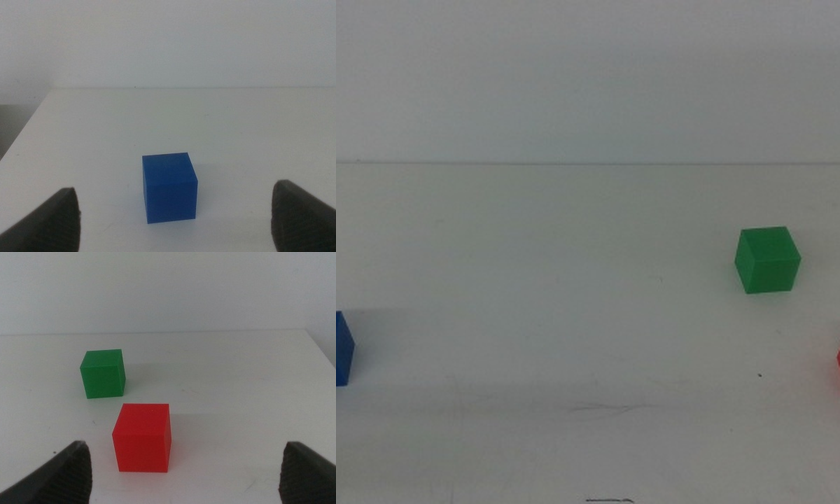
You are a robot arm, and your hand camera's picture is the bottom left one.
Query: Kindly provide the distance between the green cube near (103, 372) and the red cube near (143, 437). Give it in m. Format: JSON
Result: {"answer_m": 0.155}
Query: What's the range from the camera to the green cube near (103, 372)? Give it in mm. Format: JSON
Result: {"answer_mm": 421}
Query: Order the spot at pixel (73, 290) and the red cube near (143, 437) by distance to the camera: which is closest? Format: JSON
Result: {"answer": "red cube near (143, 437)"}
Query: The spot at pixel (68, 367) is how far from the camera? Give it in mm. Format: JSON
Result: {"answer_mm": 517}
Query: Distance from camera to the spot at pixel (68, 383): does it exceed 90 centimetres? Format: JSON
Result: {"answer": false}
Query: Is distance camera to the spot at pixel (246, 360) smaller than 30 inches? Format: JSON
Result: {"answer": true}
